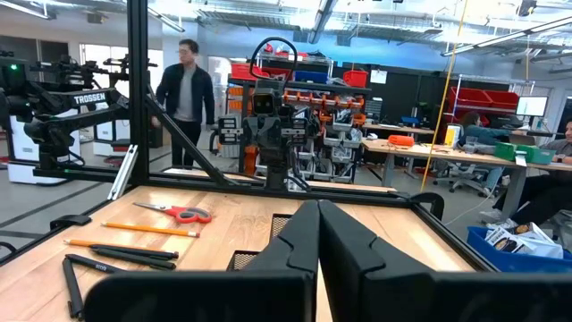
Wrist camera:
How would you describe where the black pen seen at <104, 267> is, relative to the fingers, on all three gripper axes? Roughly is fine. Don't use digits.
Left two hundred sixty-seven millimetres, down two hundred twenty-four millimetres, forward two hundred twenty-seven millimetres

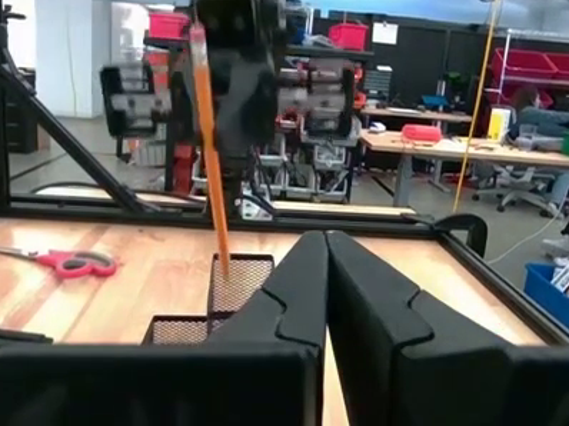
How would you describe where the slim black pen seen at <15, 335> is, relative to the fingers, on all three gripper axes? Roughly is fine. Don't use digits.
Left two hundred fifty-one millimetres, down two hundred thirty-four millimetres, forward two hundred forty-five millimetres

